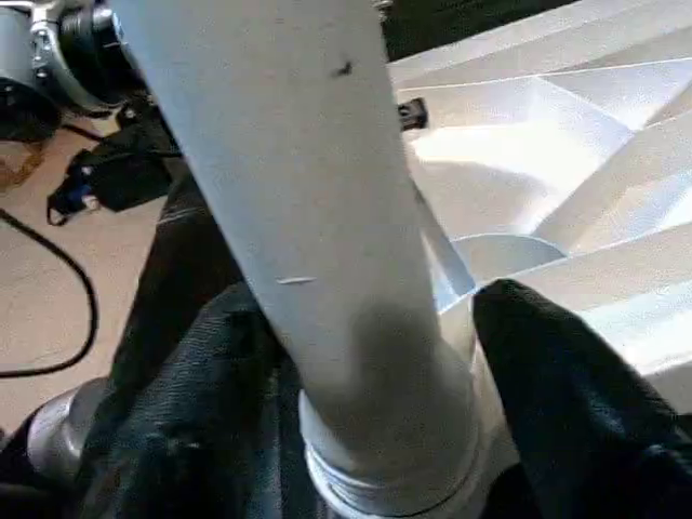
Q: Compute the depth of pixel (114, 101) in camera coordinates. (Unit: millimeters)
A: 272 mm.
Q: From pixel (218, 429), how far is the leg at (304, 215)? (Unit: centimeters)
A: 4 cm.
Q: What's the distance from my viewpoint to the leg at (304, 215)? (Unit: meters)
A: 0.07 m.
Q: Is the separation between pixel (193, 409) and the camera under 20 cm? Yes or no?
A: Yes.
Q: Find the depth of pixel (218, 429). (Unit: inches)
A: 3 in.
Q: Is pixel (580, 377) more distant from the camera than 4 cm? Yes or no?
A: Yes.
